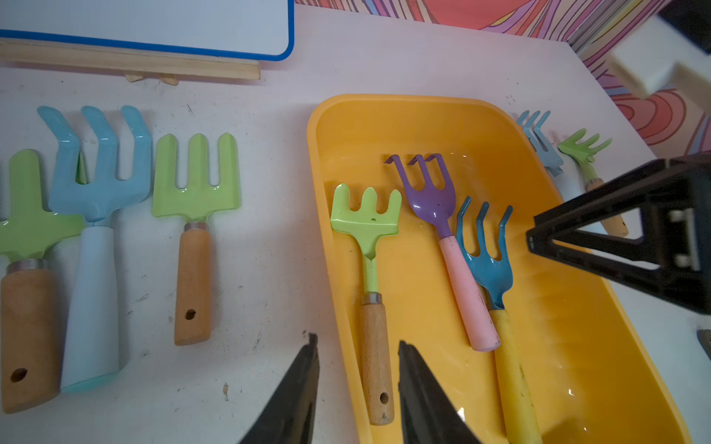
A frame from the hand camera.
(1) If someone said the wooden handle at (193, 295) is to the right of the yellow handle at (517, 404) in this photo, would they be wrong?
Solution: Yes.
(2) Which of the yellow handle at (517, 404) or the wooden handle at (193, 295) would come nearer the other if slid rightward in the camera's view?
Solution: The wooden handle.
